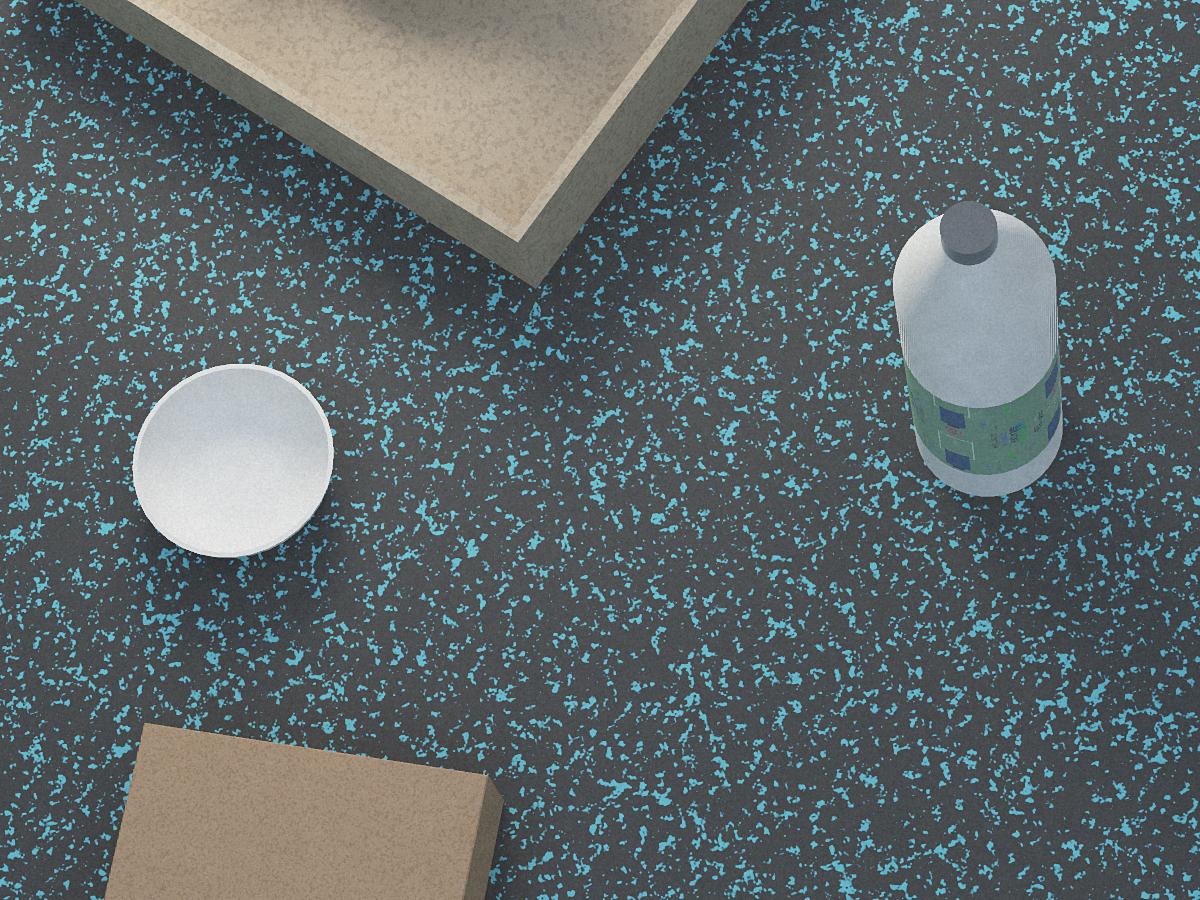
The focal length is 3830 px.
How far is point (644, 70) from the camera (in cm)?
231.3
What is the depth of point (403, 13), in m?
2.43
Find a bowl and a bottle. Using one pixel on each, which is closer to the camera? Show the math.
Bowl: at (233, 460), depth ~ 234.0 cm
Bottle: at (981, 349), depth ~ 205.2 cm
Depths: 205.2 < 234.0
Closer: bottle
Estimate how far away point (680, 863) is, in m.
2.23
